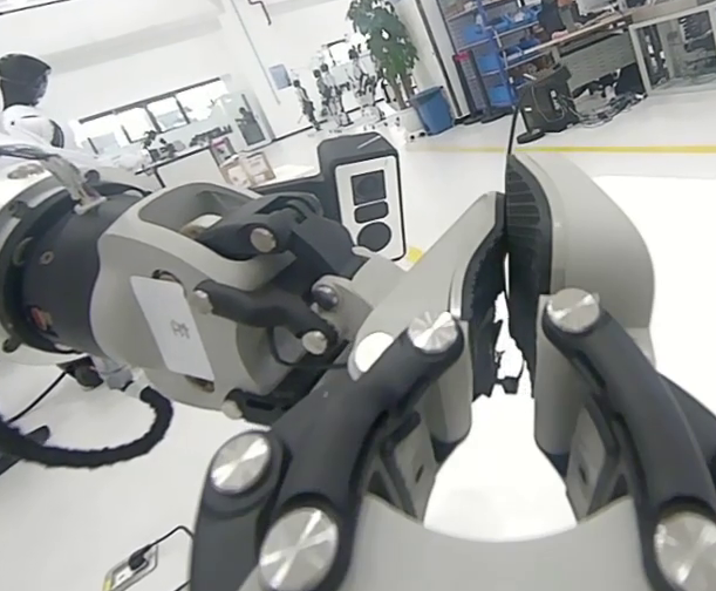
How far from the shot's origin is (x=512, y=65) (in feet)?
13.668

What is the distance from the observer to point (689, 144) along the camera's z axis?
2.472 meters

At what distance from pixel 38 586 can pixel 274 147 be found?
5576mm

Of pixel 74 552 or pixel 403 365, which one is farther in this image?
pixel 74 552

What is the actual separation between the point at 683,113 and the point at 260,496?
3.770 meters

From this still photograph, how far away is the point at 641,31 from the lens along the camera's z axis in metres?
3.554

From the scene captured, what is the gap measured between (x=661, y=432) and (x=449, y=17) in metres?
5.043

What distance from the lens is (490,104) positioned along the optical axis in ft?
15.579

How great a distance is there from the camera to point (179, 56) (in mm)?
7151

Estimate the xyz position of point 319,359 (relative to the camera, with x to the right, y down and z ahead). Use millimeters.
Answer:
(-10, 19, 193)

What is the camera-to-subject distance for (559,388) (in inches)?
3.29

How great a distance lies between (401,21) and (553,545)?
5614 millimetres

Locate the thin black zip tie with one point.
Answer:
(510, 135)

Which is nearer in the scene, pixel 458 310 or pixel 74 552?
pixel 458 310

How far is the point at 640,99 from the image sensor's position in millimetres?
3623

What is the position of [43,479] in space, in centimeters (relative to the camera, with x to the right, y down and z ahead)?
(-106.5, 60.7, 247.9)

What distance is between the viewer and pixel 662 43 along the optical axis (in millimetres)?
3481

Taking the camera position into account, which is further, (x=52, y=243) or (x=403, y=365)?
(x=52, y=243)
